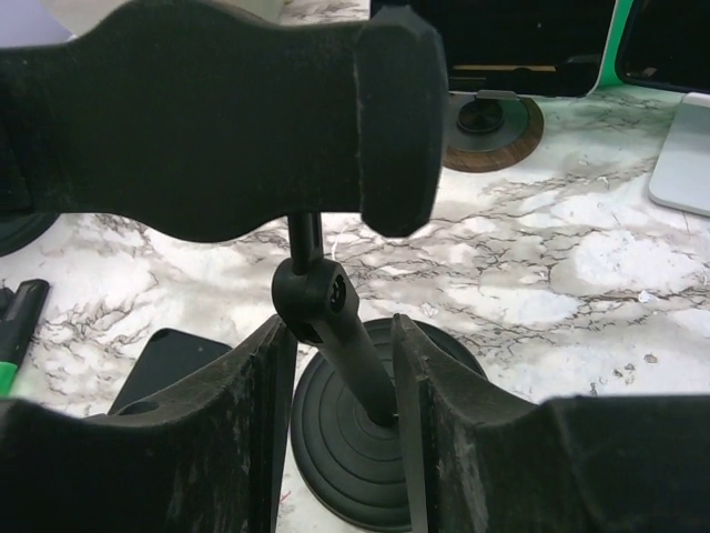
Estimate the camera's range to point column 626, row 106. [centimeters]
33cm
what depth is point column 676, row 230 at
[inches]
10in
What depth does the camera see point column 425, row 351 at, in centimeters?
11cm
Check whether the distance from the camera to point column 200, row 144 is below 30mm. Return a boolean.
false
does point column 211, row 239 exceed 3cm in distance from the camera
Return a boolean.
true
